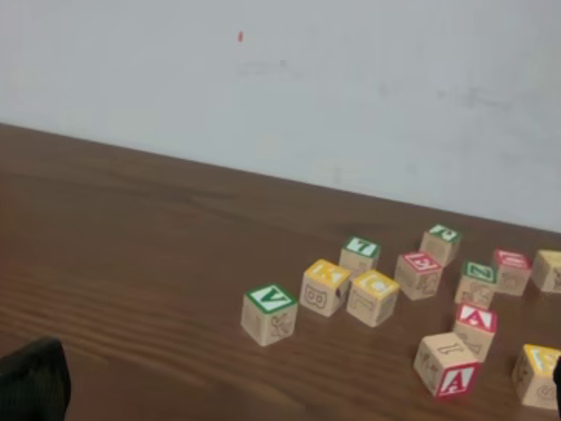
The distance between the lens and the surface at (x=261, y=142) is 25.0in.
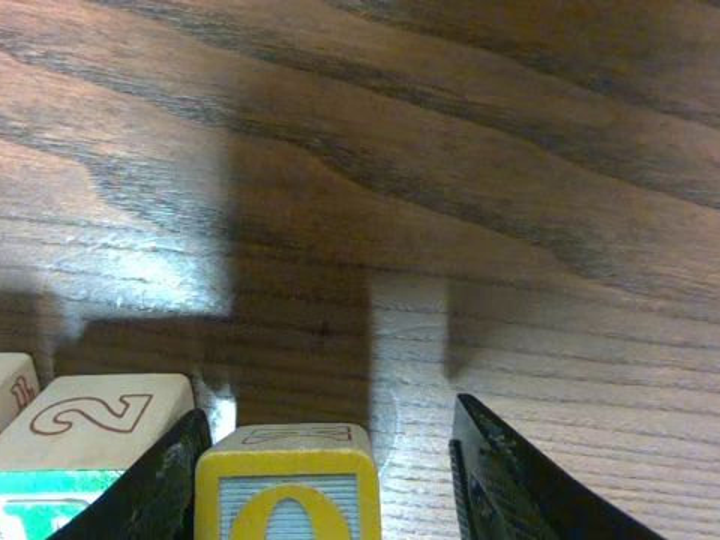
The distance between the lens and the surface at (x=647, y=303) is 4.2in.
